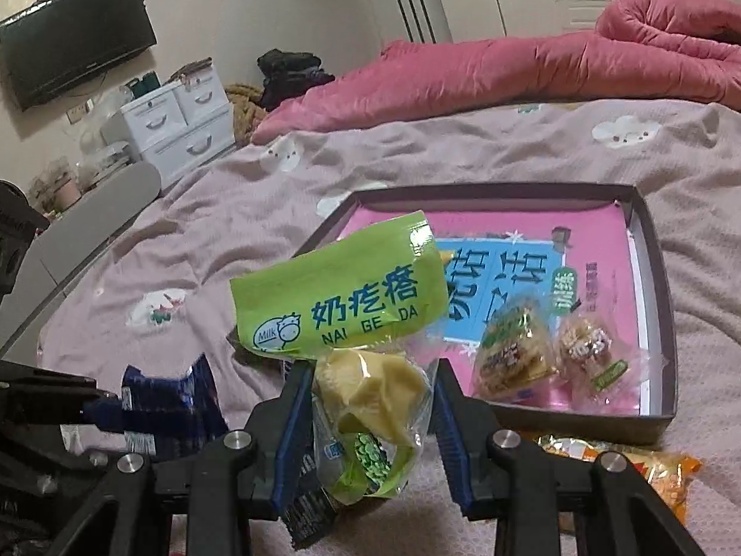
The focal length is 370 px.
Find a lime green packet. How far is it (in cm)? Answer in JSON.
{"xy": [372, 286], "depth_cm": 11.8}
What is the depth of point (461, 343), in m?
0.24
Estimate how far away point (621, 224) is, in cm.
25.9
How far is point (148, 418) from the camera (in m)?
0.13
